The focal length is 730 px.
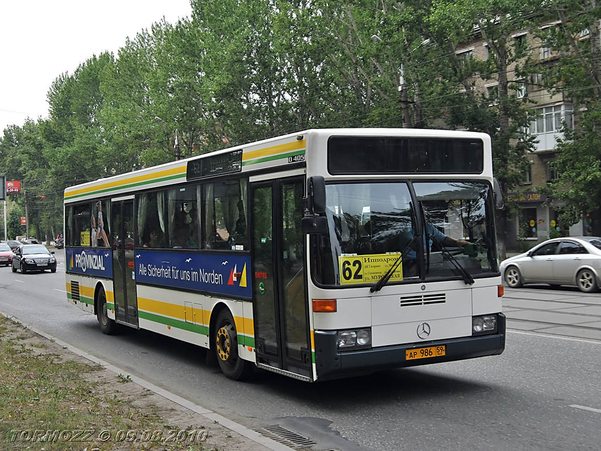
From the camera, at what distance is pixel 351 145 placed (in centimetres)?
747

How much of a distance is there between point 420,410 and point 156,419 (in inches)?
100

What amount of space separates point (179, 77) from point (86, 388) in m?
44.7

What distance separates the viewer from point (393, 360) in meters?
7.26

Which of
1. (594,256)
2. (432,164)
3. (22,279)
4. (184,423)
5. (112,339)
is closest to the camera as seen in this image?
(184,423)

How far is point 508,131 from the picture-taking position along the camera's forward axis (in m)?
34.6

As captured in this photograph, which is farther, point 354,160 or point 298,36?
point 298,36

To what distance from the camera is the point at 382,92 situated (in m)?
40.2

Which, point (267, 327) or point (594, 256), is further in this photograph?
point (594, 256)

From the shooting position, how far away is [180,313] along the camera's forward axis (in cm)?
1049

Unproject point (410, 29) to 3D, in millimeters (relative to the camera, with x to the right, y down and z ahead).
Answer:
(5139, -9168, 34263)

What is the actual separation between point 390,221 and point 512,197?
97.1ft

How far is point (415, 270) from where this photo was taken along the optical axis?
7444 millimetres

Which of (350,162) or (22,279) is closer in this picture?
(350,162)

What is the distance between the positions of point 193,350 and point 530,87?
3796 centimetres

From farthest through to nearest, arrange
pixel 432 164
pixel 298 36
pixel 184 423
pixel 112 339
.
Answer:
pixel 298 36 > pixel 112 339 > pixel 432 164 > pixel 184 423

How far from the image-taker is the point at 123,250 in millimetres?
12805

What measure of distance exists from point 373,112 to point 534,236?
1821 centimetres

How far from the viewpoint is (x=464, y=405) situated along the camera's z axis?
7321mm

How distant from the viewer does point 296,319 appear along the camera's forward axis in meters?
7.55

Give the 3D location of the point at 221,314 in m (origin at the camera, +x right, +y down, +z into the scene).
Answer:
(-1.00, 1.13, 9.32)

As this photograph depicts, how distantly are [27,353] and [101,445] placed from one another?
5752mm

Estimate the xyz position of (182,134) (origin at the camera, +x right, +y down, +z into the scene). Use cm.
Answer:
(-890, -690, 5532)
